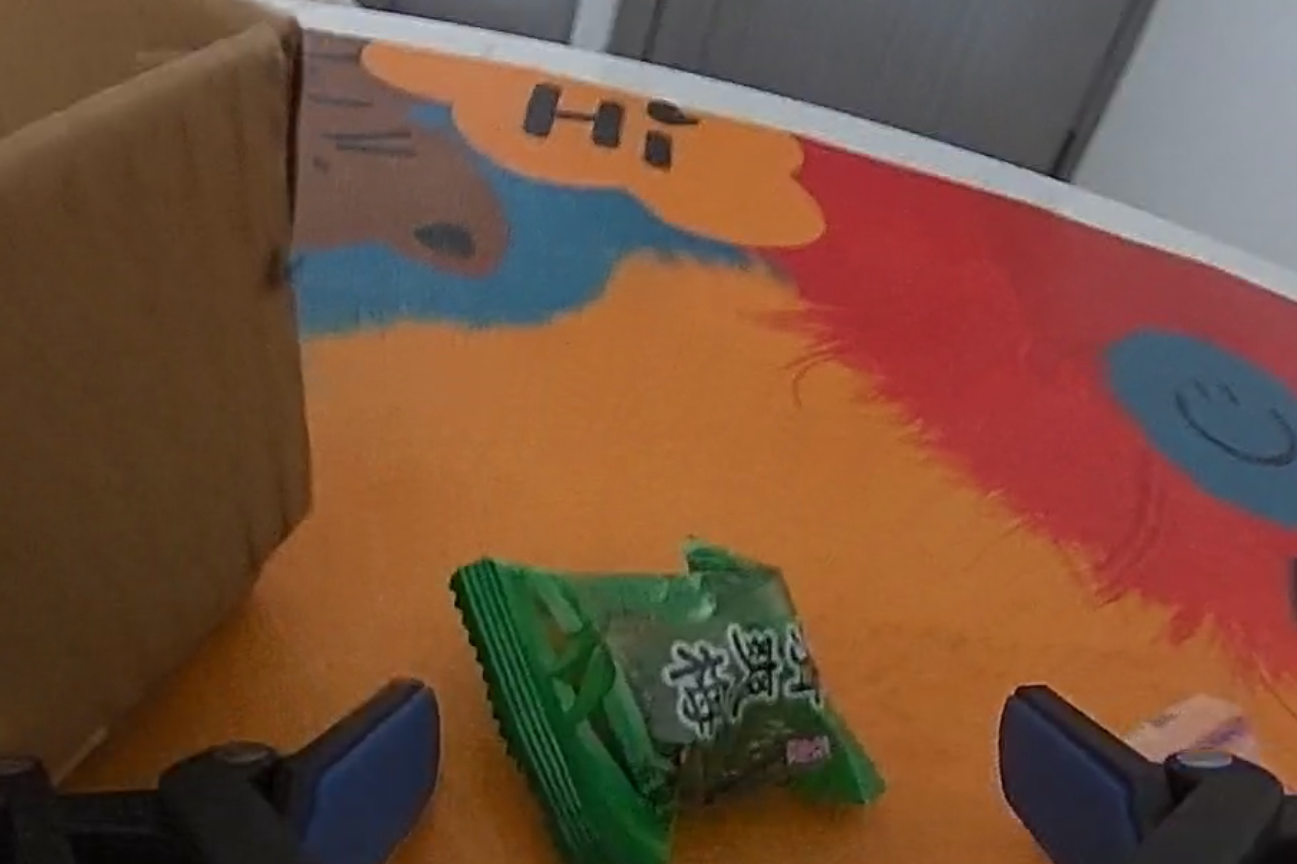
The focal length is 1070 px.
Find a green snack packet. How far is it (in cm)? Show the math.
Pixel: (641, 694)
Edge pixels: (507, 746), (803, 630)
Size in pixels = sqrt((803 - 507)^2 + (746 - 630)^2) = 318 px
True size ≈ 4.6 cm
Depth = focal length * true size / size in pixels = 1070 * 4.6 / 318 = 15.5 cm
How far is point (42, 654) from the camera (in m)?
0.102
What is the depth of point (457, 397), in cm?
22.0
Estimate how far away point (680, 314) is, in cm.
26.3
